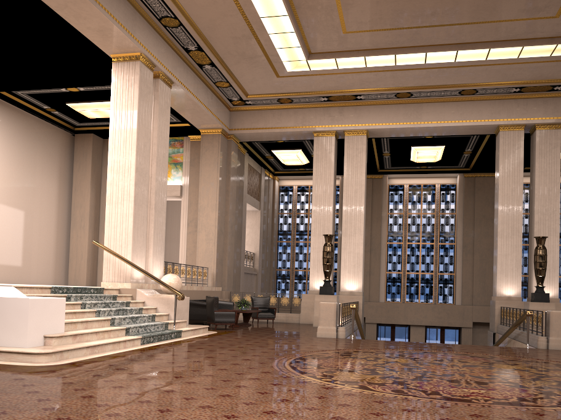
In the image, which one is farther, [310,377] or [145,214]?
[145,214]

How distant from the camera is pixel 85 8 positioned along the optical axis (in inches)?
431

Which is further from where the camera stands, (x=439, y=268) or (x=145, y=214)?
(x=439, y=268)

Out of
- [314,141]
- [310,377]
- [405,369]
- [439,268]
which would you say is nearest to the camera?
[310,377]

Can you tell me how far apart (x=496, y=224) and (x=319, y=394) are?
43.9 feet

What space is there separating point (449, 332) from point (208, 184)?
487 inches

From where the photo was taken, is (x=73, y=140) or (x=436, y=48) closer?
(x=436, y=48)

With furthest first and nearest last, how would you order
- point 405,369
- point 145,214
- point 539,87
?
1. point 539,87
2. point 145,214
3. point 405,369

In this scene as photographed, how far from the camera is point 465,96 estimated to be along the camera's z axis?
17289 mm

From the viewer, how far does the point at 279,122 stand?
60.9ft

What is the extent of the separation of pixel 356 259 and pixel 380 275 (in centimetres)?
681

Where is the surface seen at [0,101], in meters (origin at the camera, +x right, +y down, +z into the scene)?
(-8.22, -3.15, 16.32)

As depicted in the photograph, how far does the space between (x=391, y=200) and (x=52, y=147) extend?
14286mm

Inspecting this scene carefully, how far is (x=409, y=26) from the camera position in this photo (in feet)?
44.5

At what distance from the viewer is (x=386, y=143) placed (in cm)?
2009

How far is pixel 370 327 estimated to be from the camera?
2328 centimetres

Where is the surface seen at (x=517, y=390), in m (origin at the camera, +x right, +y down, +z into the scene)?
(2.68, 2.03, 5.95)

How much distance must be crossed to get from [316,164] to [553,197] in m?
7.29

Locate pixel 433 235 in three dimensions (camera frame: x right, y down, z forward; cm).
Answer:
(682, 114, 2420)

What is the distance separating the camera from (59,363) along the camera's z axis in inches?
265

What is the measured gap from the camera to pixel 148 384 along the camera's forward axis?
5456 mm

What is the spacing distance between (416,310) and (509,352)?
12852mm

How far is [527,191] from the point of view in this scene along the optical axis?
23668 millimetres
